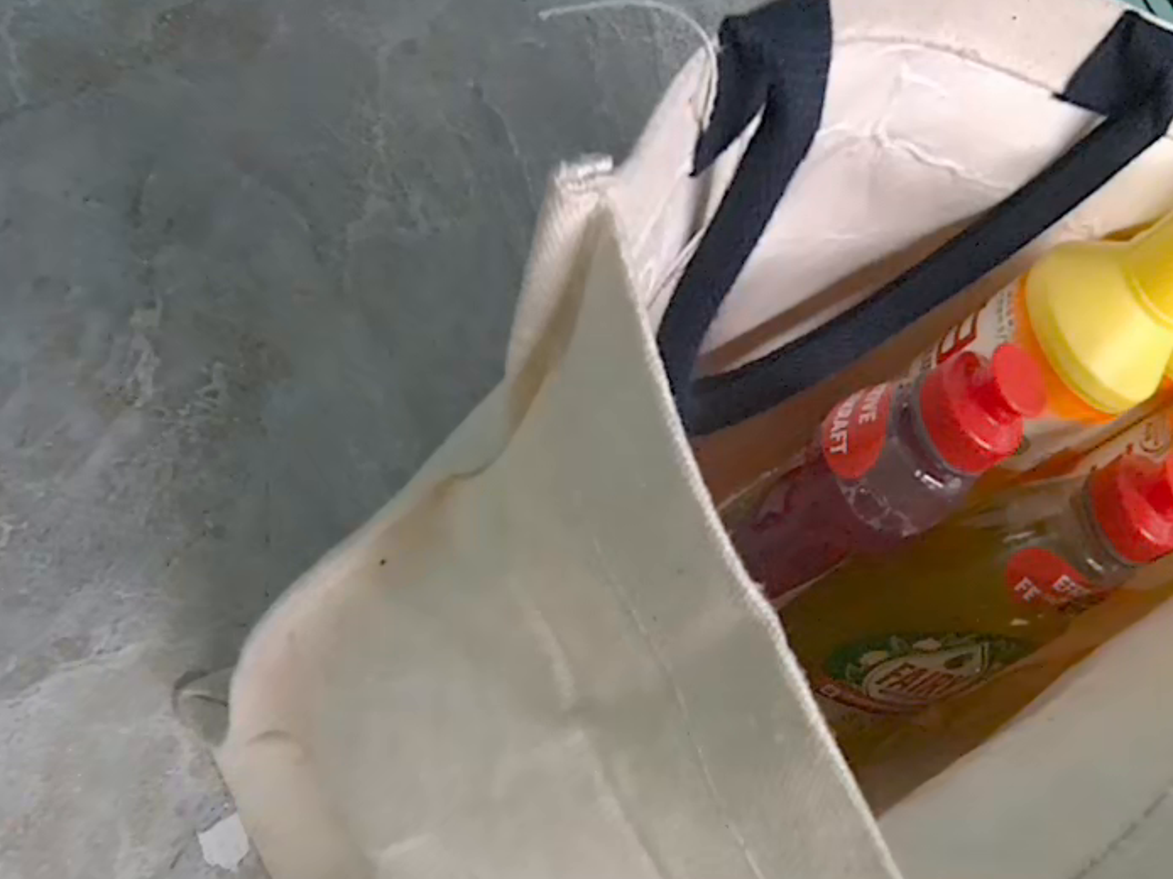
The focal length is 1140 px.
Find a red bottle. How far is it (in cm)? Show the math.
Location: (920, 431)
Opposite edges: (852, 396), (926, 528)
Apparent size = sqrt((926 - 852)**2 + (528 - 396)**2) = 151 px
True size ~ 4.2 cm
Depth = focal length * true size / apparent size = 1140 * 4.2 / 151 = 31.7 cm
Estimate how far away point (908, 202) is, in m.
0.337
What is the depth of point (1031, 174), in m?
0.350
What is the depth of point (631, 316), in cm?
18.4
